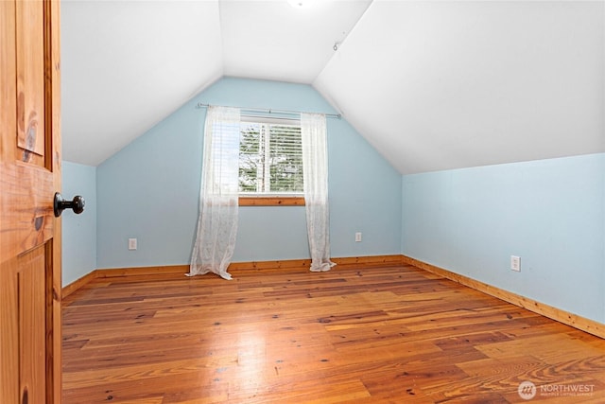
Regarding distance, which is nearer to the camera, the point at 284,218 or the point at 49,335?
the point at 49,335

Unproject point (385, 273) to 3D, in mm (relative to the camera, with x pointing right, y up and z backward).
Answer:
(885, -769, -3268)

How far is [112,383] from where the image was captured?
1368 millimetres

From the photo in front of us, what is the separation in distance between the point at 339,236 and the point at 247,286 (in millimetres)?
1270

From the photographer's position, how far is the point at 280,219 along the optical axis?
11.2 feet

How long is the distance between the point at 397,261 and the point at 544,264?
1.71m

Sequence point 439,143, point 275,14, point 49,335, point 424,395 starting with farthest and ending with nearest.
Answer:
point 439,143, point 275,14, point 424,395, point 49,335

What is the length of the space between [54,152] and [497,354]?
2.08 metres

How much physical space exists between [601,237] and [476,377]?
121 cm

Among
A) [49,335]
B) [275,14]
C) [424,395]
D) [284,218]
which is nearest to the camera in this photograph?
[49,335]

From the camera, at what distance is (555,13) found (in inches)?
55.4

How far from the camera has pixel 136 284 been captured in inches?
112

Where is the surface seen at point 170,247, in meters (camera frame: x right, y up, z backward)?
(-1.36, -0.47, -3.15)

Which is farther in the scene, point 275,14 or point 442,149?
point 442,149

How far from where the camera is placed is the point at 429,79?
7.40ft

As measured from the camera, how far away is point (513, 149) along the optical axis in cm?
227

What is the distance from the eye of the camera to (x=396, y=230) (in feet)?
12.5

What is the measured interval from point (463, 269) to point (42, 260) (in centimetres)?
309

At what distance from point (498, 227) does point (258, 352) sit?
2.14m

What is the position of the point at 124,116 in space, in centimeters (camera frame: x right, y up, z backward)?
(-144, 69, -247)

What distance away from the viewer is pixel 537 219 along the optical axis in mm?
2213

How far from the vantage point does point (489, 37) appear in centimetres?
170

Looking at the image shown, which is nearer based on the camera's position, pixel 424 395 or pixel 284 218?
pixel 424 395
